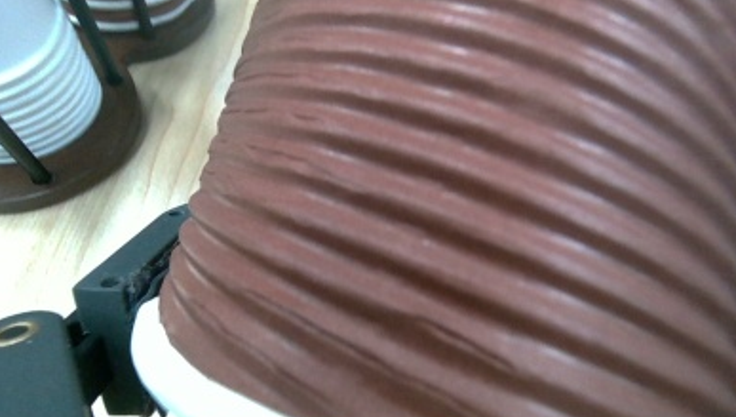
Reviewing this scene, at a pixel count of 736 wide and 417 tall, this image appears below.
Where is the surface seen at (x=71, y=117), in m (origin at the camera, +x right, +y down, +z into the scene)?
(-0.136, -0.042, 0.187)

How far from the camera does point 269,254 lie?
0.054m

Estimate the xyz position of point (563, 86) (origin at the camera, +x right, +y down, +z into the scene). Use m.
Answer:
(0.024, -0.015, 0.051)

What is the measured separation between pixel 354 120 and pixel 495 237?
23 mm

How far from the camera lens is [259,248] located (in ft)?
0.181

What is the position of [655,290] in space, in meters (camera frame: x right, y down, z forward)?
(0.035, 0.010, 0.051)

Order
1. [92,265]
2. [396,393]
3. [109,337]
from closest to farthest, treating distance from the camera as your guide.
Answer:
1. [396,393]
2. [109,337]
3. [92,265]

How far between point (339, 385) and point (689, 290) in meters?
0.046

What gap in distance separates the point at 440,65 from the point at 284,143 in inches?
0.93

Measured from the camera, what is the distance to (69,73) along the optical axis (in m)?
0.179

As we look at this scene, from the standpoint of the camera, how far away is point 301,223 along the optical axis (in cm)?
5.4

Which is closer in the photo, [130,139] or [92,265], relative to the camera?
[92,265]

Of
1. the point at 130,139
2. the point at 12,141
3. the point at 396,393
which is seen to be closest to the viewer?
the point at 396,393

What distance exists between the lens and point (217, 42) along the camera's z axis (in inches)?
10.22

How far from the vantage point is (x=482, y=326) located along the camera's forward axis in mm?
48

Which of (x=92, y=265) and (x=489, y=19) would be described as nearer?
(x=489, y=19)

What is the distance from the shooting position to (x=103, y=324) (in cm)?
7.2

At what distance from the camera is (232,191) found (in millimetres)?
61

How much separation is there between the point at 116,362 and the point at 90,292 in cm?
1.4

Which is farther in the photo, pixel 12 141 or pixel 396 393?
pixel 12 141

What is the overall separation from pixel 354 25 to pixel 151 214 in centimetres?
17.7

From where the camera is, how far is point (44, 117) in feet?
0.572

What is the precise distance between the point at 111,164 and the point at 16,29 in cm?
6.8
